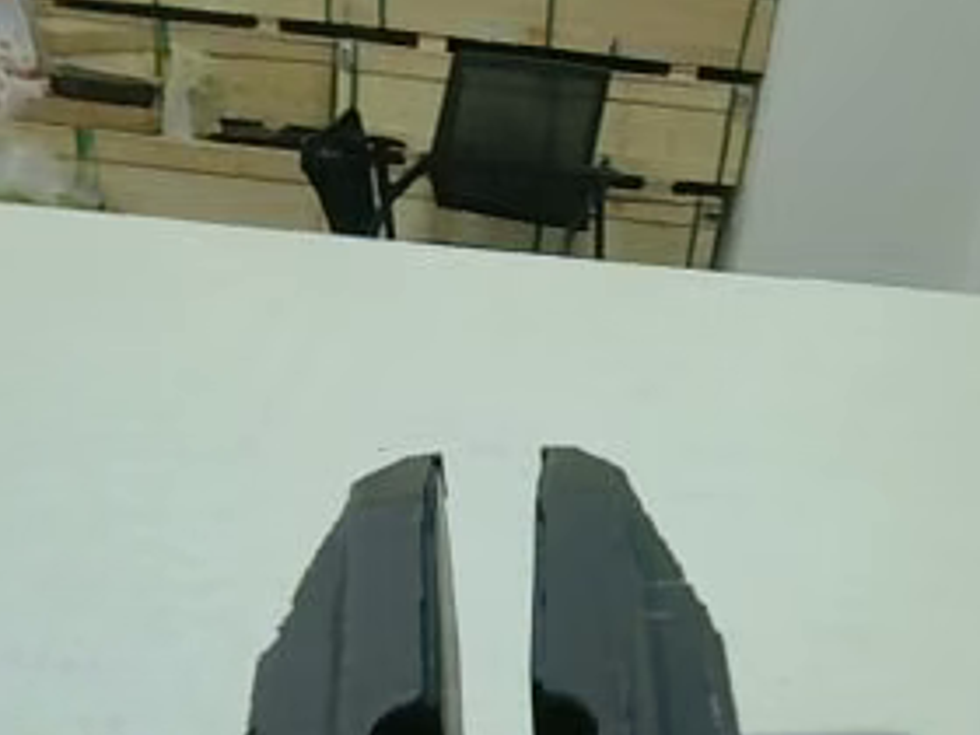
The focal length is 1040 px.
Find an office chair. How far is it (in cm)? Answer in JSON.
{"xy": [516, 155], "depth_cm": 261.9}
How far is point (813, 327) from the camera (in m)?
0.609
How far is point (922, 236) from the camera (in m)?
2.745
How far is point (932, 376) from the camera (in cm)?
52.6
